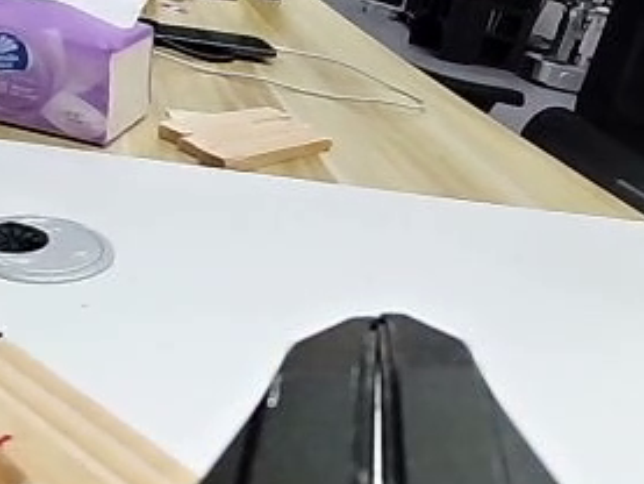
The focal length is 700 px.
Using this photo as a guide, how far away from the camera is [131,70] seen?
0.488 metres

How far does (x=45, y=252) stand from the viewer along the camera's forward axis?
32.4cm

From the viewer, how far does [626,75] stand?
1.206m

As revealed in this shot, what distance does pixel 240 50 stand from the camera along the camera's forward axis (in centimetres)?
82.0

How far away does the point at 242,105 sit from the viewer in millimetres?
681

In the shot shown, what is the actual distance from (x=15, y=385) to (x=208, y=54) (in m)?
0.626

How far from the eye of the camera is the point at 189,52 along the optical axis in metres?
0.789

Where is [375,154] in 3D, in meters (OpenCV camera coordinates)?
(0.049, -0.077, 0.635)

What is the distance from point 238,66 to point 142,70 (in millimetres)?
302

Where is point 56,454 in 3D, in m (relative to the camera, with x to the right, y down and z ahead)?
(-0.073, 0.059, 0.198)

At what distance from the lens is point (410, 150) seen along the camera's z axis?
672mm

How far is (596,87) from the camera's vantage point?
1271 mm

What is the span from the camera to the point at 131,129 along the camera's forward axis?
1.735ft

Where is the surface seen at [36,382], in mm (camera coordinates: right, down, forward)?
(-87, 44, 222)
